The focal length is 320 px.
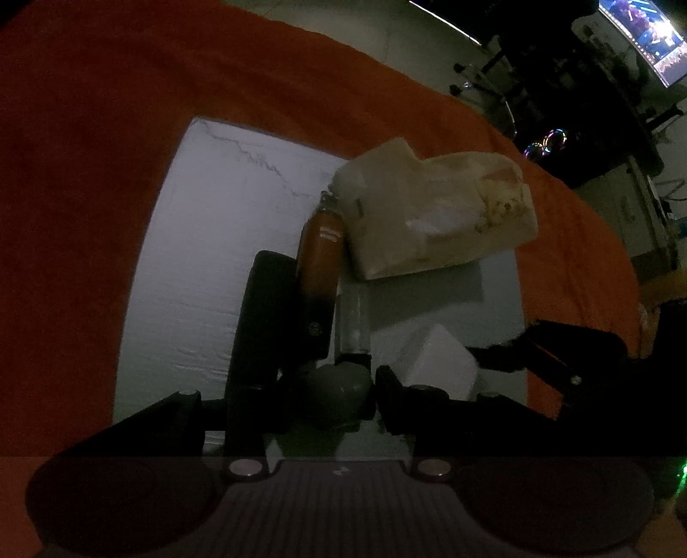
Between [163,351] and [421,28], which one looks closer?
[163,351]

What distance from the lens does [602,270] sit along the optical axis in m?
0.506

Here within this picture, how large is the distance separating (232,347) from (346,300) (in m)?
0.082

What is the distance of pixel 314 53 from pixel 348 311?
1.101 feet

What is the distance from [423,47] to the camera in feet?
4.600

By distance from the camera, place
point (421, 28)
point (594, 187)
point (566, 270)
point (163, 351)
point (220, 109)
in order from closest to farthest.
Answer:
point (163, 351) → point (220, 109) → point (566, 270) → point (594, 187) → point (421, 28)

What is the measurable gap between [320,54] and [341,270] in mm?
306

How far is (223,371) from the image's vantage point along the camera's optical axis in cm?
17.1

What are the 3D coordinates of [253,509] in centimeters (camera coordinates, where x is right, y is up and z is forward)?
(-1.6, -3.7, 4.4)

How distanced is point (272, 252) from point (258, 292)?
28mm

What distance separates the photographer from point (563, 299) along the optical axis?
399mm

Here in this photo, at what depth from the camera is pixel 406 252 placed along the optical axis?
179 mm

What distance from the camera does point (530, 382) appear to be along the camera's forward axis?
0.314 m

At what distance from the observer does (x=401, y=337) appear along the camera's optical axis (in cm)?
23.0

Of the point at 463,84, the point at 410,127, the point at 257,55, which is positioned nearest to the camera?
the point at 257,55

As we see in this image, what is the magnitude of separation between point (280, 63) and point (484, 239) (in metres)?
0.295

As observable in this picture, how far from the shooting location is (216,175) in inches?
7.83

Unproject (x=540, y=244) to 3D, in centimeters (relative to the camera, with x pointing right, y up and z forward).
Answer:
(28.5, 7.0, 40.4)

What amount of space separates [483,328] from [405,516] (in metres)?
0.254

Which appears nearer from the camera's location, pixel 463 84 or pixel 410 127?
pixel 410 127

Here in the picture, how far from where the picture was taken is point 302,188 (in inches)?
8.91

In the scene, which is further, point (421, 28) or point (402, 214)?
point (421, 28)

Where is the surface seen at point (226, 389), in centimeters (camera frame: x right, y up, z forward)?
(-6.7, -5.4, 16.6)
